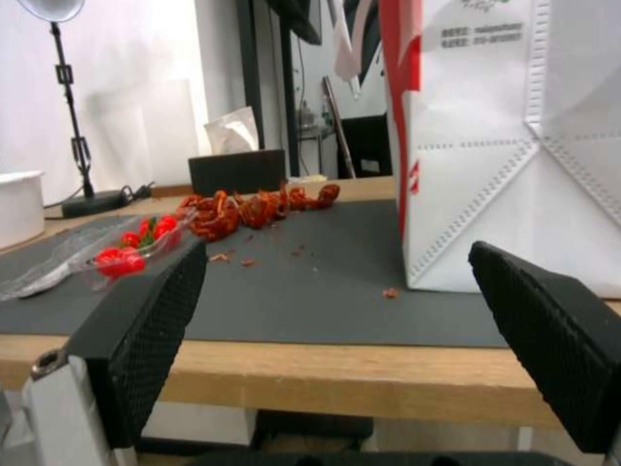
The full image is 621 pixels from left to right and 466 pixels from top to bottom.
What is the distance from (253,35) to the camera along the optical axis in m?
0.960

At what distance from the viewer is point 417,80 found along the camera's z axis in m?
0.254

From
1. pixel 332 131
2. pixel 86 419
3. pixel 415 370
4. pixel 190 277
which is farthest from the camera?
pixel 332 131

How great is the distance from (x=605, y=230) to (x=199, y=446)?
49.87 inches

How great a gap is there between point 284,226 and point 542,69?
0.361 meters

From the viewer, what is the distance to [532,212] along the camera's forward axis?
24.9 cm

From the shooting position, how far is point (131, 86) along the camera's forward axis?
2.982 feet

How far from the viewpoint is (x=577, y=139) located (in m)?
0.232

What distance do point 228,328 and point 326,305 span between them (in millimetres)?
86

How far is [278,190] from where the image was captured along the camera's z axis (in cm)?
80.8

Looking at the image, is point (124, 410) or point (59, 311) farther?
point (59, 311)

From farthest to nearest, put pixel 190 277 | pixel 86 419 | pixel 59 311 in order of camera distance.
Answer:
pixel 59 311 → pixel 190 277 → pixel 86 419

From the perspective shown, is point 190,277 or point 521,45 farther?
point 521,45

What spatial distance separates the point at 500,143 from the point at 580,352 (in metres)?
0.206

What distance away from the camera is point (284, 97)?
1.339 m

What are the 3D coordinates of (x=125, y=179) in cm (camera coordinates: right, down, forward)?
(-57.2, -12.5, 97.7)

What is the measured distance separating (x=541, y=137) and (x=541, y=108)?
0.054 feet

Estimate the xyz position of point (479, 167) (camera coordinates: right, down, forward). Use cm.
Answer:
(13.6, -3.9, 25.4)

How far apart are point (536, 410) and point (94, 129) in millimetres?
1148

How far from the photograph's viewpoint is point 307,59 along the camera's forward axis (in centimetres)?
268.5

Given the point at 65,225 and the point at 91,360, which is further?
the point at 65,225

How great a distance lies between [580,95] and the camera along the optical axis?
22.7 centimetres

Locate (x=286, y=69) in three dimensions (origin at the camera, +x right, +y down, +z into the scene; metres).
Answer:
(-0.099, -0.515, 1.331)
